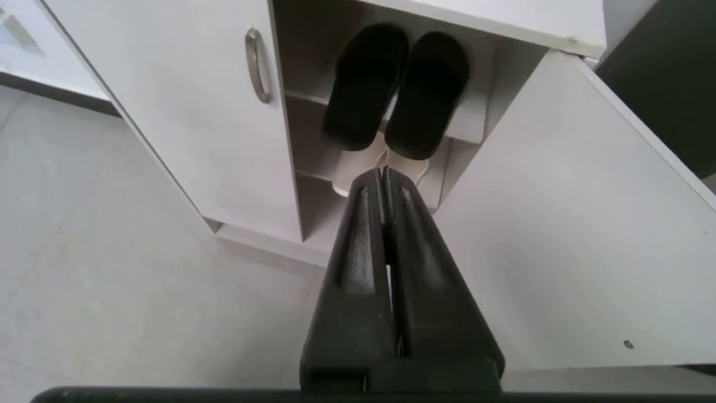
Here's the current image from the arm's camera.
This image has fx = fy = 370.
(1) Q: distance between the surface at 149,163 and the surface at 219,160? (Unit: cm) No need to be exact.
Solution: 65cm
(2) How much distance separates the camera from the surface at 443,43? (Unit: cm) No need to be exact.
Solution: 60cm
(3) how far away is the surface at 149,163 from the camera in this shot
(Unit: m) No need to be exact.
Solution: 1.17m
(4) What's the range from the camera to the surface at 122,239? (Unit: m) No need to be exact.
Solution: 1.08m
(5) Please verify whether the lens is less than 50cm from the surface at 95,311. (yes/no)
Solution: no
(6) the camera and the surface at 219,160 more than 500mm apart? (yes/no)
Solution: yes
